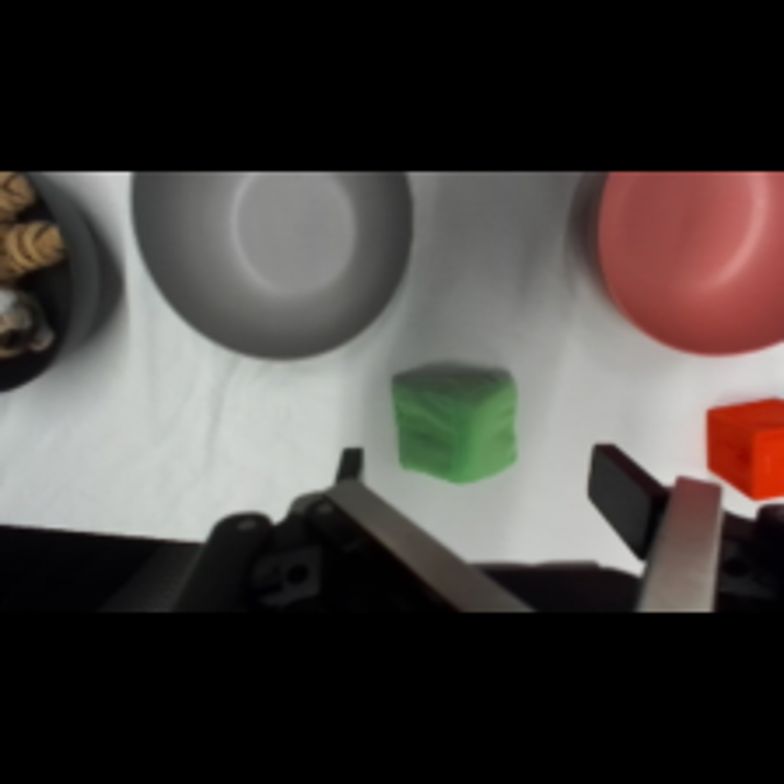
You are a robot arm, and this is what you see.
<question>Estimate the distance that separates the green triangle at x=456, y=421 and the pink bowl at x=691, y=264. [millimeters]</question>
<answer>Best guess: 207 millimeters.</answer>
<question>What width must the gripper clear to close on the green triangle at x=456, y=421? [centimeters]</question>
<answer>About 9.5 centimeters, judging by the image.</answer>
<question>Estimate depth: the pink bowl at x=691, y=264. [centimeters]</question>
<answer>Looks like 31.1 centimeters.</answer>
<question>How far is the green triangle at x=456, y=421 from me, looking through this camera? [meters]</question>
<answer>0.316 meters, roughly.</answer>
